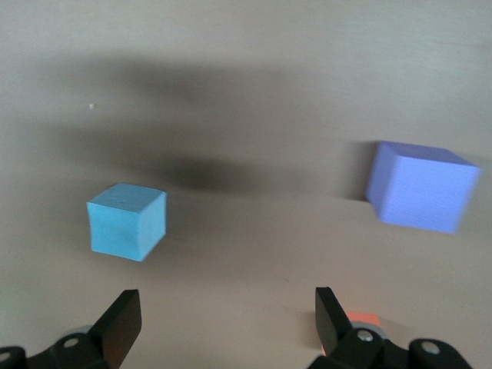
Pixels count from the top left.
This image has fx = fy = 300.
Q: Up or down, and how much, to bring the fingers in line with the blue block near [420, 186] in the wrist camera picture?
A: up: 5.0 cm
Q: In gripper-forward terms, how far away is the blue block near [420, 186] from the tips?
A: 8.4 cm
Q: Should the TCP slide left or right to align with the blue block near [420, 186]?
A: right
